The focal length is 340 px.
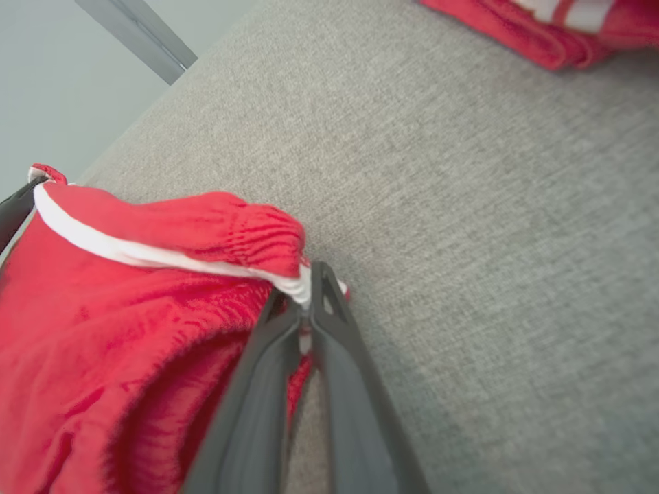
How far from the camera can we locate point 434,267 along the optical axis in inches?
3.60

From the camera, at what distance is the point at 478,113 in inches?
4.09

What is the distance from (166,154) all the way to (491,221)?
0.184 meters

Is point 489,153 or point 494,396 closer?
point 494,396

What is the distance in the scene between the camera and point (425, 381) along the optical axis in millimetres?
82

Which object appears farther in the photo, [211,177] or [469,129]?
[211,177]

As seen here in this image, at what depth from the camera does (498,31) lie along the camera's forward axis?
0.107 metres

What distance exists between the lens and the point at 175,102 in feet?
0.780

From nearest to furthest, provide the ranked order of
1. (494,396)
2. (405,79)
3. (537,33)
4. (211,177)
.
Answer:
(494,396) < (537,33) < (405,79) < (211,177)

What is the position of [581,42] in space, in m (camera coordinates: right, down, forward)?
(0.063, -0.052, 0.088)

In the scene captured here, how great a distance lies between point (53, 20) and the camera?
0.427m

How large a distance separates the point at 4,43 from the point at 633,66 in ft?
2.289

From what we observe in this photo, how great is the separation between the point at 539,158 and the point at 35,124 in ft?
2.402

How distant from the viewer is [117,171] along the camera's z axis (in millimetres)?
232

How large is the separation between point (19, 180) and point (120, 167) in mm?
566

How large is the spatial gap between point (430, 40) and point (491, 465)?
0.434 feet

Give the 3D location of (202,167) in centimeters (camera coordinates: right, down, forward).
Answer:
(-6.5, -4.1, 16.6)

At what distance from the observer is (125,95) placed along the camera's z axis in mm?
535

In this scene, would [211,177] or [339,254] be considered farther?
[211,177]

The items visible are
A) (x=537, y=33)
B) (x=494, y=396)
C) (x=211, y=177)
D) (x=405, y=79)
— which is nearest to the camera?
(x=494, y=396)

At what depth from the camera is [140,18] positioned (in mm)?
469

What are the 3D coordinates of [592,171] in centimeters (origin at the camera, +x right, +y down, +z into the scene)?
(6.2, -1.8, 8.4)

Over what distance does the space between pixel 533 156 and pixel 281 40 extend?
0.156 meters
